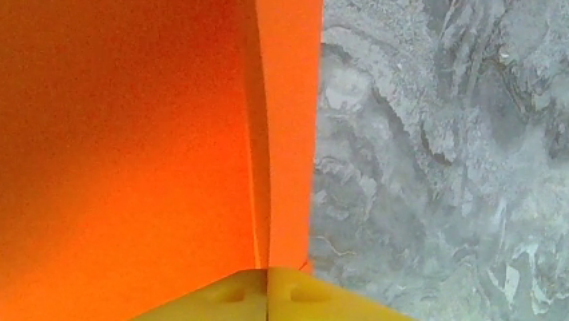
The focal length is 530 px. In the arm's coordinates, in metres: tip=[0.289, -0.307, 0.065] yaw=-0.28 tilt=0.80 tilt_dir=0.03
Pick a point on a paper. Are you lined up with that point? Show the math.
Paper: pixel (116, 111)
Spot straight below the gripper: (128, 216)
Gap right in the image: about -0.001 m
Gap up in the image: about 0.027 m
Image right, in the arm's axes = (cos(yaw), sin(yaw)) = (cos(-0.28), sin(-0.28)) = (0.961, -0.276)
Image up, in the arm's axes = (-sin(yaw), cos(yaw)) = (0.276, 0.961)
Move = gap right * image right + gap up * image up = -0.001 * (0.961, -0.276) + 0.027 * (0.276, 0.961) = (0.006, 0.026) m
Goal = tip + move = (0.289, -0.307) + (0.006, 0.026) = (0.295, -0.281) m
Length of the move = sqrt(0.006^2 + 0.026^2) = 0.027 m
Lined up (within 0.02 m)? 0.027 >= 0.02, so no
